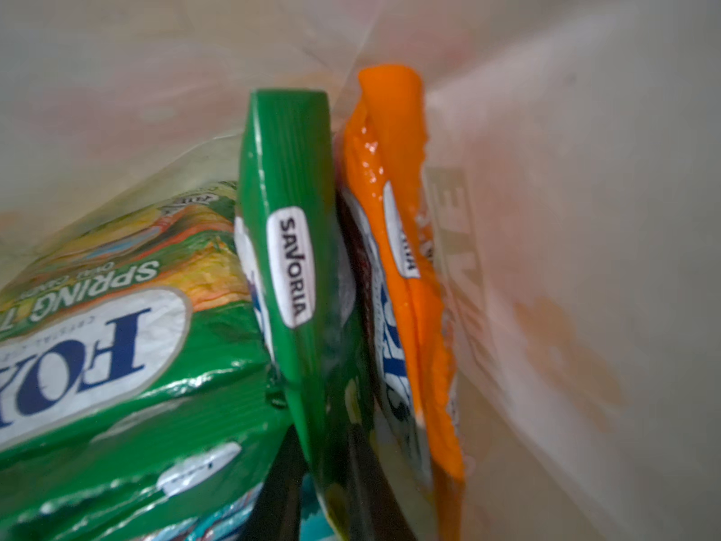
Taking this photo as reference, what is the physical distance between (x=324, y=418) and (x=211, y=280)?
65 mm

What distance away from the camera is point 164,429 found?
8.2 cm

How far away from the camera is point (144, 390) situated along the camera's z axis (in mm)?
86

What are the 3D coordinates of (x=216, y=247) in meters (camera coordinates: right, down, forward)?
(-0.060, -0.009, 0.119)

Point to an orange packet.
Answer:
(400,262)

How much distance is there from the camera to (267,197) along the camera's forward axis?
66mm

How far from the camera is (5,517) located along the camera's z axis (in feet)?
0.232

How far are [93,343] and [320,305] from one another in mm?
85

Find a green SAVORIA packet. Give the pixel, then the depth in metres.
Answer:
[297,262], 0.071 metres

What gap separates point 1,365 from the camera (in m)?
0.091

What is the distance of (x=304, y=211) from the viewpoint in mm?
71

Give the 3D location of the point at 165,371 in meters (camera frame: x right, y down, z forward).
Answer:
(-0.061, 0.030, 0.088)

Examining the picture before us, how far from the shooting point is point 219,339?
0.095 metres

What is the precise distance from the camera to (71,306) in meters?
0.105

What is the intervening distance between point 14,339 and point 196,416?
8.3cm

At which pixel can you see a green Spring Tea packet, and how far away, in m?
(86, 350), 0.092 m

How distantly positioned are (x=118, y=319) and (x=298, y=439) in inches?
2.99

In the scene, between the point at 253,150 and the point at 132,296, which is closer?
the point at 253,150
